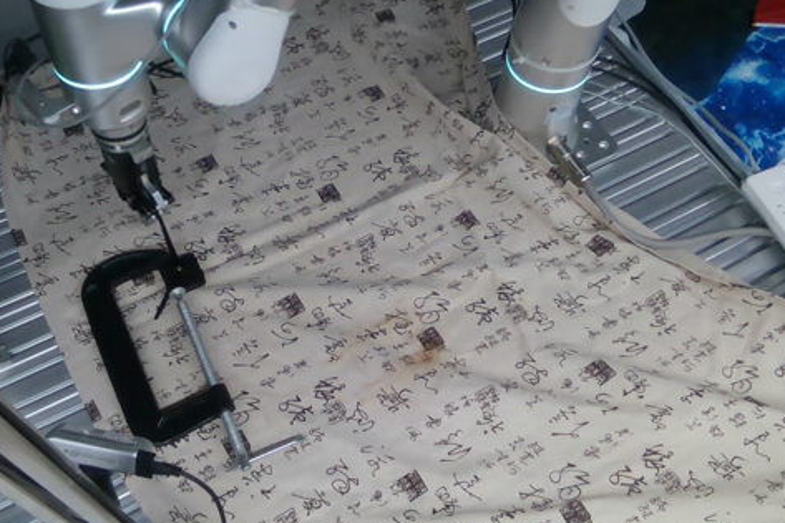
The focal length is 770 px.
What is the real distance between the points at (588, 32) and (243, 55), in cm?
48.9
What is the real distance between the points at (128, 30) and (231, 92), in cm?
12.4
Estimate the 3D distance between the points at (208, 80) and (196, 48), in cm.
3.2
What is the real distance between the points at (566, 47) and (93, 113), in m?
0.611
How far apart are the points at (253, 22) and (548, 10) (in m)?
0.432
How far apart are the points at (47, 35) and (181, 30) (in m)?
0.146
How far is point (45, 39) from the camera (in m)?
0.808
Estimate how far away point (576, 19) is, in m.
0.977
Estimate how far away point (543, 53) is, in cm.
104.2
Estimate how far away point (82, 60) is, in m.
0.812
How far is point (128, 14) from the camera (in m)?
0.781
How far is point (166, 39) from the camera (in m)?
0.802
